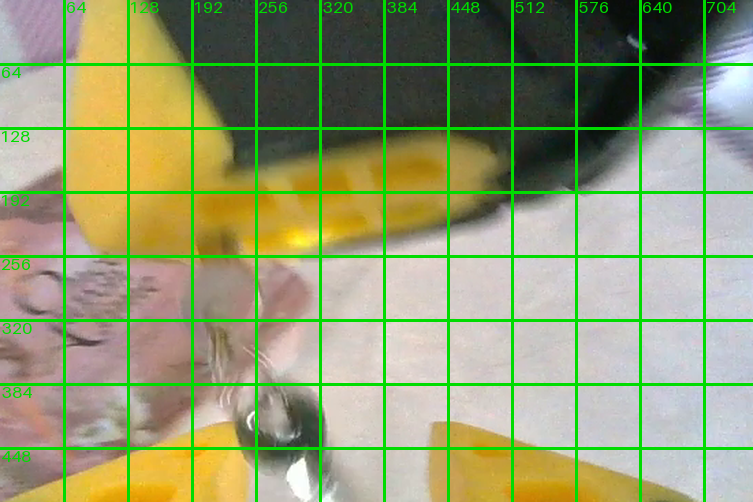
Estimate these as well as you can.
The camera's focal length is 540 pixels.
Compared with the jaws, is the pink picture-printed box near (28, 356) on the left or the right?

left

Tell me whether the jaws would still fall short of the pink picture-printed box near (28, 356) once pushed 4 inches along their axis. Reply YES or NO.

YES

